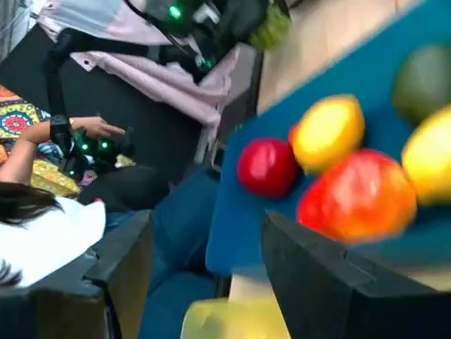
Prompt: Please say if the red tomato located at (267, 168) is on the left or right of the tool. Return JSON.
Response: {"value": "right"}

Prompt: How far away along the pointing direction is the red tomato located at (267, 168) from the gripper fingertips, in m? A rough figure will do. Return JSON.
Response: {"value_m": 0.19}

